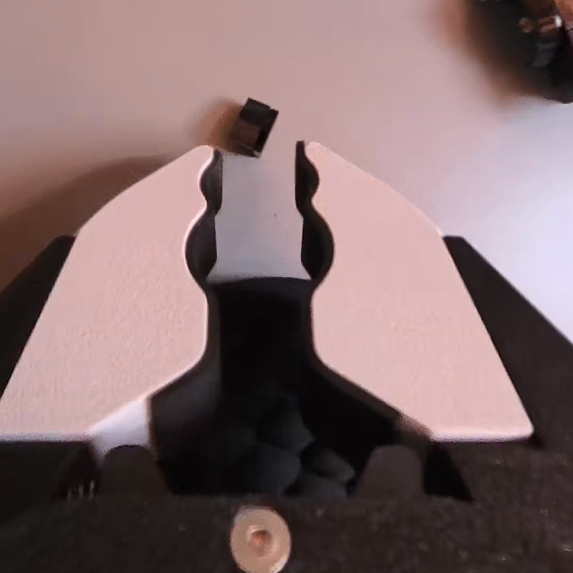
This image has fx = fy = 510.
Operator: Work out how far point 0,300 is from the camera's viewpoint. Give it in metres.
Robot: It's about 0.081 metres away.
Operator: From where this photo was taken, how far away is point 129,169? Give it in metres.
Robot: The depth is 0.164 metres.
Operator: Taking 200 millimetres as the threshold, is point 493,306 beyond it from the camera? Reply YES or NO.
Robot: NO
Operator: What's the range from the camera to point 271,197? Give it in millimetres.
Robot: That's 170 millimetres.
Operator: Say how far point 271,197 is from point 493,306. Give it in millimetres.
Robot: 100 millimetres
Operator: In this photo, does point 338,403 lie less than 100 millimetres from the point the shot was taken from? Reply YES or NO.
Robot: YES
